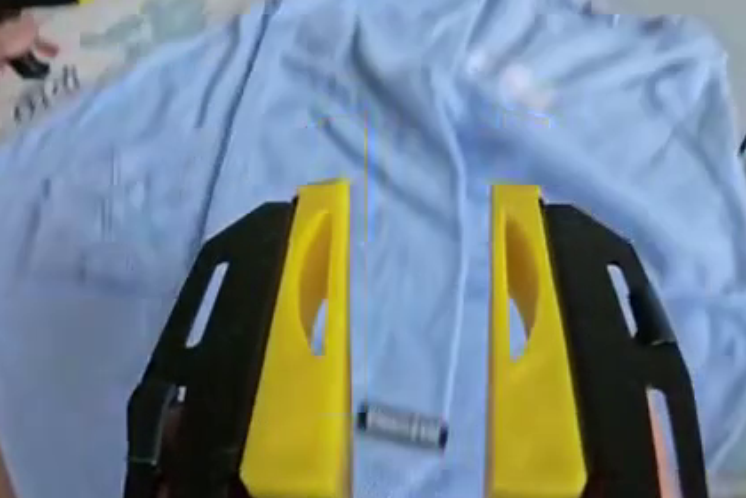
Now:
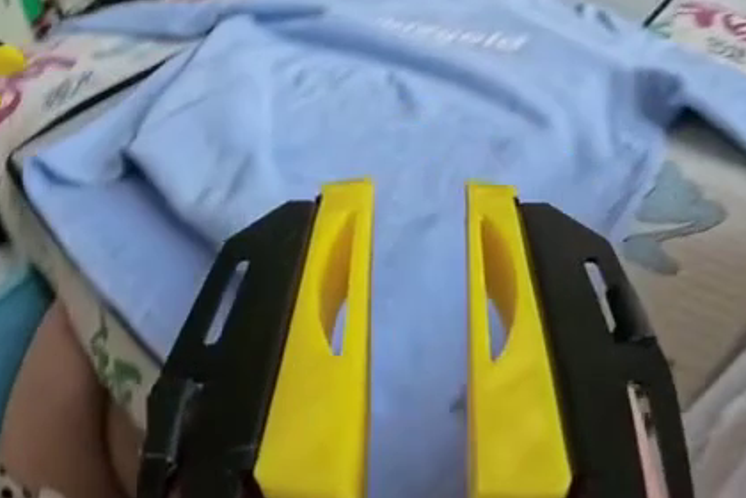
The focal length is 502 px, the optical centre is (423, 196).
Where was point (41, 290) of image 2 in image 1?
hidden
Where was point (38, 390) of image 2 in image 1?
hidden
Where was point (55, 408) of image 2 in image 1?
hidden
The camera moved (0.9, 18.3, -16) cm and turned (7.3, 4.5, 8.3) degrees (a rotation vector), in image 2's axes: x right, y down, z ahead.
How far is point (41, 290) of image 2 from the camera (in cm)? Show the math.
Match in image 1: hidden, so can't triangulate
Estimated depth ≈ 76.6 cm
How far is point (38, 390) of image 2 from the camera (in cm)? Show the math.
Match in image 1: hidden, so can't triangulate
Estimated depth ≈ 55.2 cm
